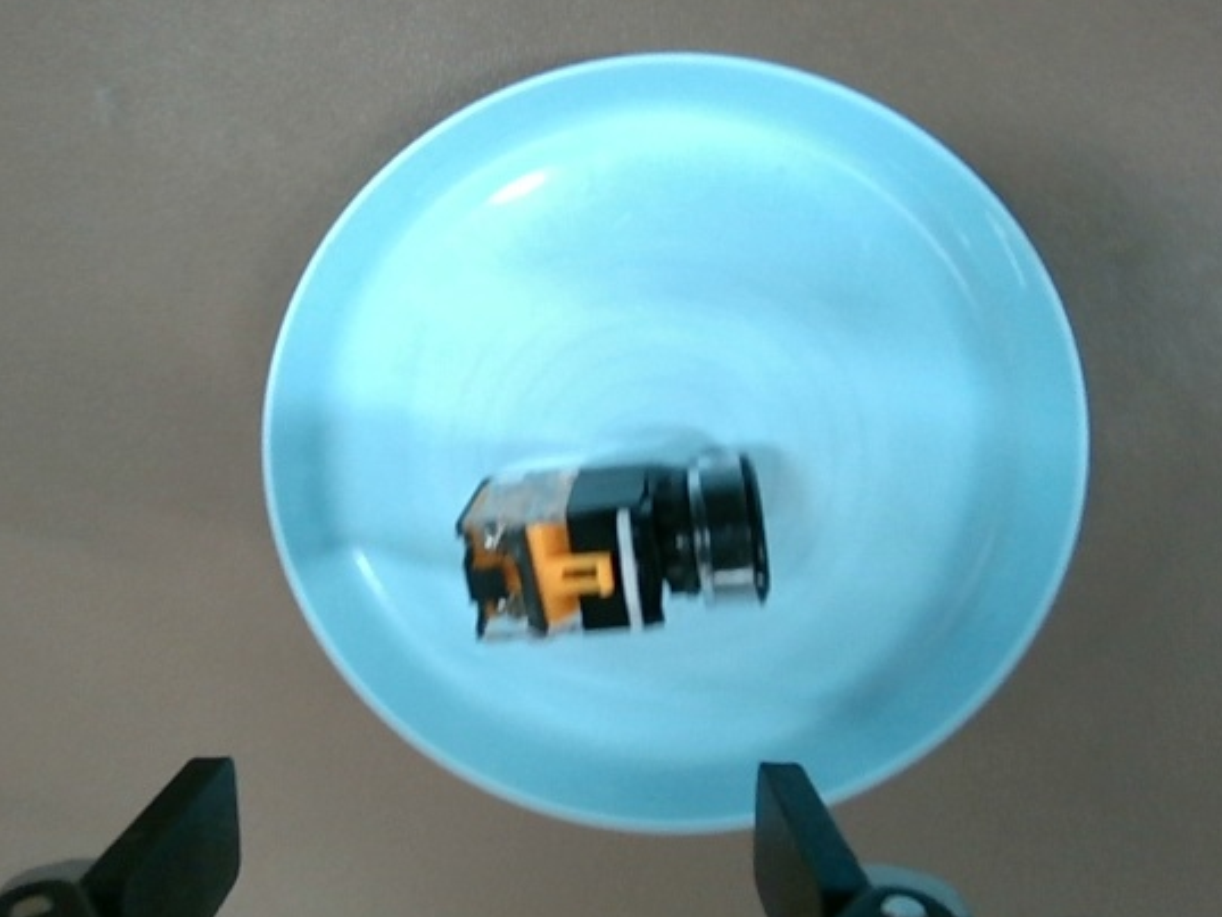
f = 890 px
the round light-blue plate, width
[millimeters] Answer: 184 millimeters
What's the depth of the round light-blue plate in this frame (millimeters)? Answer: 202 millimeters
